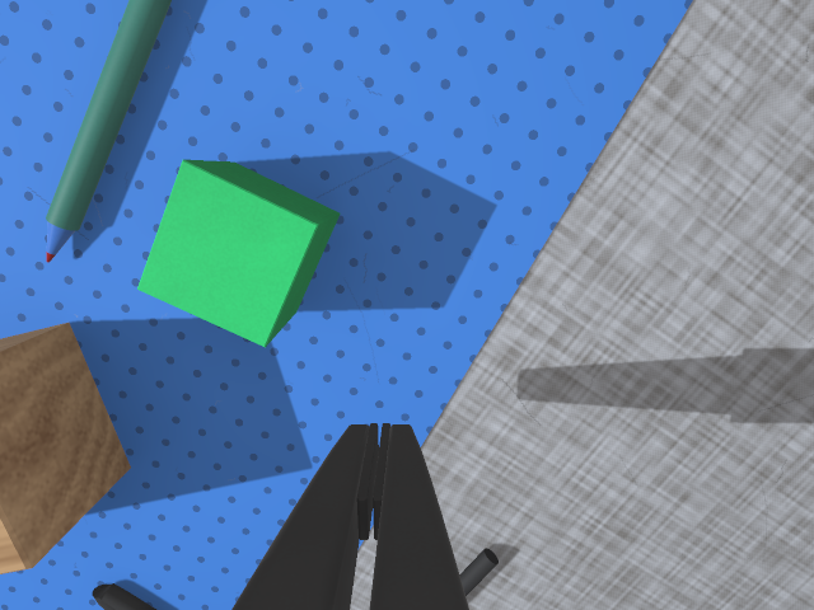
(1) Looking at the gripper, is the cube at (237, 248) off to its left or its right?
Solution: Left.
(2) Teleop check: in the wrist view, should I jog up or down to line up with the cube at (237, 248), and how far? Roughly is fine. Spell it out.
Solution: Five centimetres up.
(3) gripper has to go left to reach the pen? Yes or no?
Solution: Yes.
